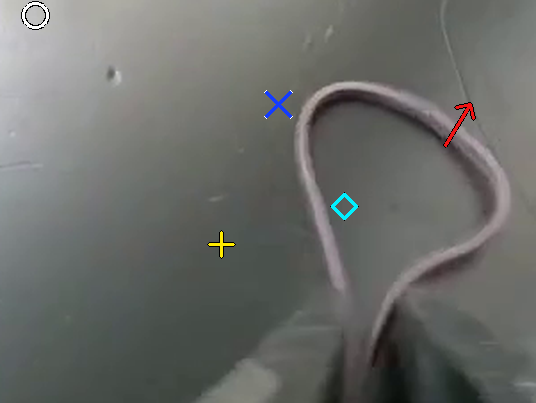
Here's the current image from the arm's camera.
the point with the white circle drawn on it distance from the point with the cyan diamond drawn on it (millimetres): 67
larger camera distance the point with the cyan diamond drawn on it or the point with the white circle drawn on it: point with the white circle drawn on it
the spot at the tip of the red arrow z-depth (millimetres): 90
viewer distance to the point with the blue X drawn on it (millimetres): 93
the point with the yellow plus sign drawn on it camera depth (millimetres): 86
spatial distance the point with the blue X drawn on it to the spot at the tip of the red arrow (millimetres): 31
